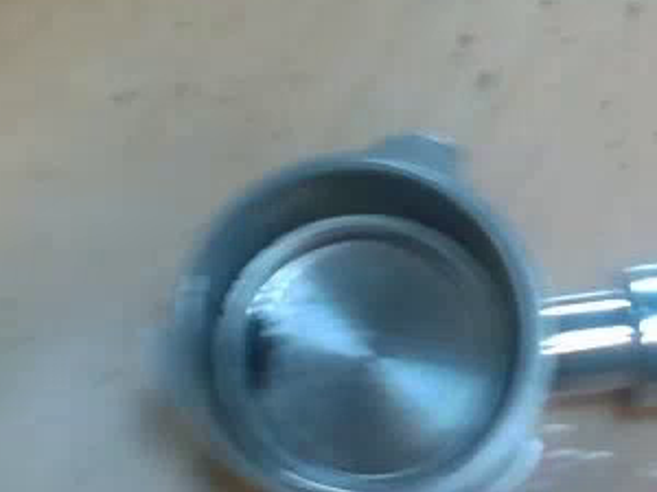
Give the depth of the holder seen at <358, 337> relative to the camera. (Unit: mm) 224 mm, roughly.
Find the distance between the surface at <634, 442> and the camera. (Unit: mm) Around 242 mm.
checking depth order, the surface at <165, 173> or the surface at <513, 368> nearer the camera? The surface at <513, 368> is in front.
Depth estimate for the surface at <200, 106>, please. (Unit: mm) Maybe 269 mm.
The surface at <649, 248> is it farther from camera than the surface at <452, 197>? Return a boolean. True
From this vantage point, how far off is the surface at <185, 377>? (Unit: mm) Depth: 212 mm.
